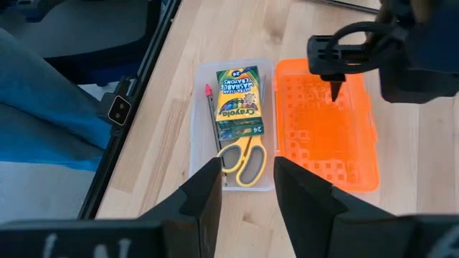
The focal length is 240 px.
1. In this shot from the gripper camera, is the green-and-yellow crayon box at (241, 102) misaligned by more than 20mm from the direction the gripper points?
yes
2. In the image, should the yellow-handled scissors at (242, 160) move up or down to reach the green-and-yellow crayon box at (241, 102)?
up
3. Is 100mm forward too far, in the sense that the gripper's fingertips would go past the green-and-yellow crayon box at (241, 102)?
no
